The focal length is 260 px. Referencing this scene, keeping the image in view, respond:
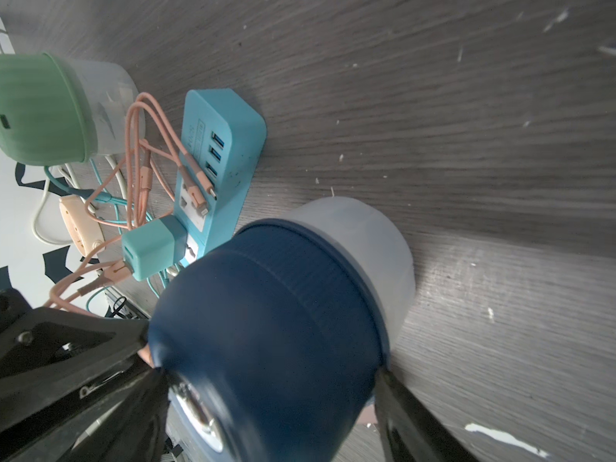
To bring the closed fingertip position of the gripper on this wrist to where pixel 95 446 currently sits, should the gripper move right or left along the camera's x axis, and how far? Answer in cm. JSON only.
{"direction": "left", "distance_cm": 4.2}

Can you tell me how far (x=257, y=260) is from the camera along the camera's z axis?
0.09 metres

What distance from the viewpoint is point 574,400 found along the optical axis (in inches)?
4.98

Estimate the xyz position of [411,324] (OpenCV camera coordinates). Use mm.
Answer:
(61, 52, 162)

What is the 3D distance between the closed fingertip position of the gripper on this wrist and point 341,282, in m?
0.04

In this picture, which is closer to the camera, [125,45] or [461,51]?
[461,51]

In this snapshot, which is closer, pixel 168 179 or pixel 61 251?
pixel 168 179

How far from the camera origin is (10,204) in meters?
0.54

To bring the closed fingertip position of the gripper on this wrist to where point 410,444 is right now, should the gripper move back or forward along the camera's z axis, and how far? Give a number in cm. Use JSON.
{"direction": "back", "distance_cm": 2.2}

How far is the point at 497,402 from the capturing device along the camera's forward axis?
147 millimetres

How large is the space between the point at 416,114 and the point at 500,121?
0.102ft

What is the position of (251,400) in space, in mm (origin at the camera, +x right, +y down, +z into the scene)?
(-16, 43, 69)

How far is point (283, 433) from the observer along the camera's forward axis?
7.0 centimetres

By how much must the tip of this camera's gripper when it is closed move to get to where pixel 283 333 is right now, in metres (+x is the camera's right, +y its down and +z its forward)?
(0.001, -0.023, -0.018)

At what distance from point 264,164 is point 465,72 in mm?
123

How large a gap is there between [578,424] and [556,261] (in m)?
0.07

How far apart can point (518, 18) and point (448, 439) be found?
125mm

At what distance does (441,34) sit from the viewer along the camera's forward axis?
4.31 inches

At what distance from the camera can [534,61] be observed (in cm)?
9.8

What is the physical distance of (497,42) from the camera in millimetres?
102

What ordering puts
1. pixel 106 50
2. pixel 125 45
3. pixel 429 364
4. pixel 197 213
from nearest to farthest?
1. pixel 429 364
2. pixel 197 213
3. pixel 125 45
4. pixel 106 50

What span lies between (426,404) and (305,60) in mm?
210

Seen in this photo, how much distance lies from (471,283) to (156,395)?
0.466ft

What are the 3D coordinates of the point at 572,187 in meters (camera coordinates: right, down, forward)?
(0.095, -0.015, 0.104)

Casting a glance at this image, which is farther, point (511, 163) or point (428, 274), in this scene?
point (428, 274)

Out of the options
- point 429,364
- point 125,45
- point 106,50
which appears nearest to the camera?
point 429,364

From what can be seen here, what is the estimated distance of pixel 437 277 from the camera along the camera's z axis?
143mm
